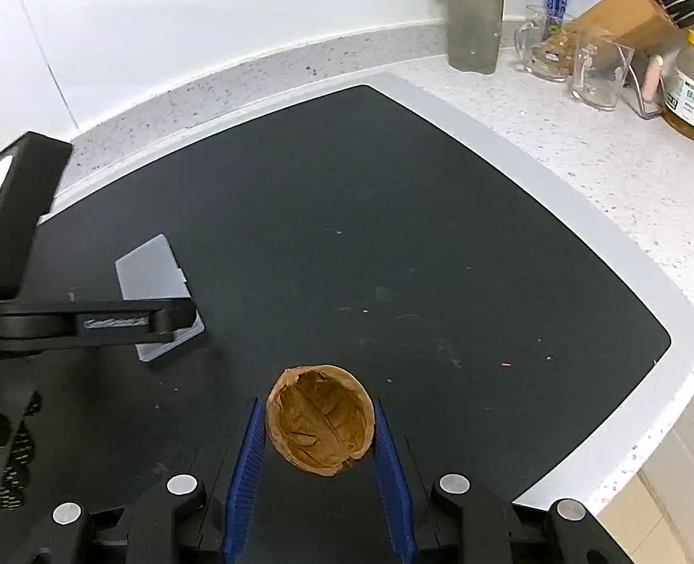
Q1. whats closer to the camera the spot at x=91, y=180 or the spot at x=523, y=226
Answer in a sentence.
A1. Pretty sure it's the spot at x=523, y=226.

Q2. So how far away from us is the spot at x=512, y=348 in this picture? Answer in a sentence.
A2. I'd estimate 0.221 metres.

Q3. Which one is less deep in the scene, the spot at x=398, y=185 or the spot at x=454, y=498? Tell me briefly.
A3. The spot at x=454, y=498, it seems.

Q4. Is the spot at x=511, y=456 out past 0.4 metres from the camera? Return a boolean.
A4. False

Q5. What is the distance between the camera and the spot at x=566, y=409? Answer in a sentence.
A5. I'd estimate 0.193 metres.

